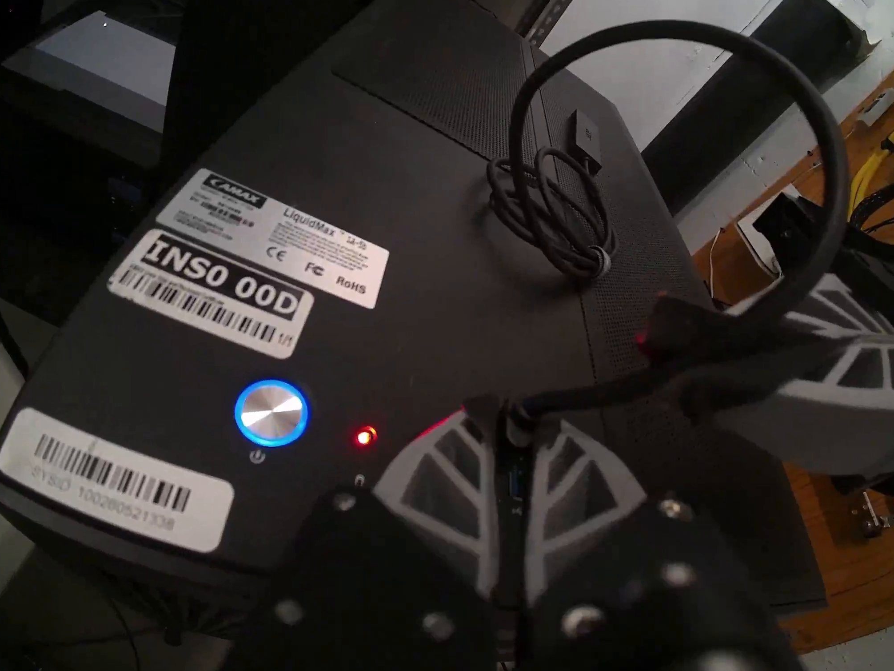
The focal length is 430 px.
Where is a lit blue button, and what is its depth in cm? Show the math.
Location: (271, 412)
Opposite edges: (237, 402), (306, 425)
Apparent size = √((306 − 237)² + (425 − 402)²) = 73 px
Actual size ≈ 1.8 cm
Depth = focal length × actual size ÷ apparent size = 430 × 1.8 ÷ 73 = 10.6 cm
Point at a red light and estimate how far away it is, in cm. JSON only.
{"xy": [365, 438], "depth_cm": 11.3}
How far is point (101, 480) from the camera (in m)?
0.071
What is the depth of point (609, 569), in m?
0.065
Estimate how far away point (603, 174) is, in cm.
38.2
